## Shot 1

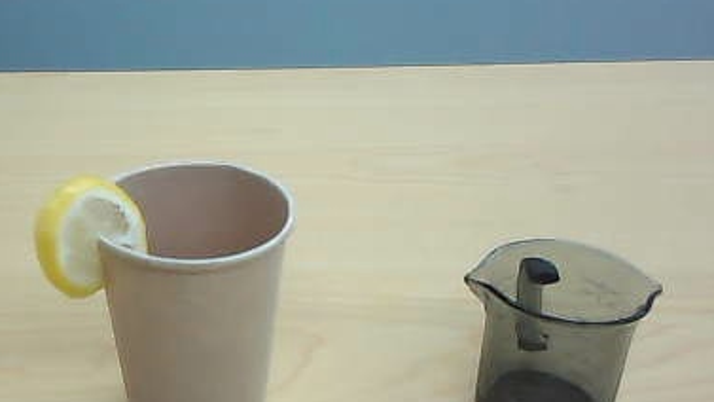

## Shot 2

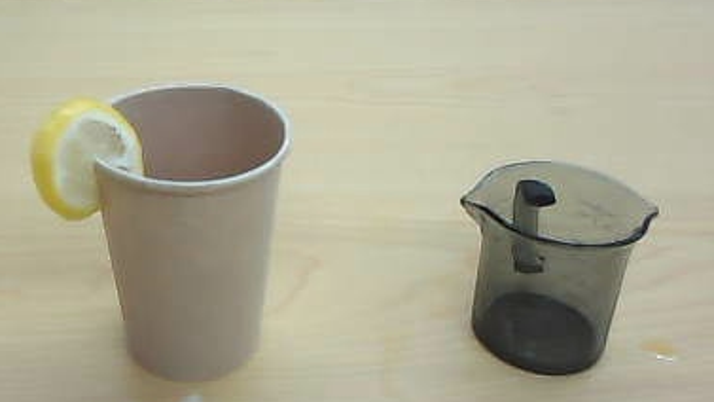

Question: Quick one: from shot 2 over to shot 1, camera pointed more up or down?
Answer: Up

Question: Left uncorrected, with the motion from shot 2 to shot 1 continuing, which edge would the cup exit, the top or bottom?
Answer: Bottom

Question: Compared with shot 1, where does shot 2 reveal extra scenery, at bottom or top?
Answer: Bottom

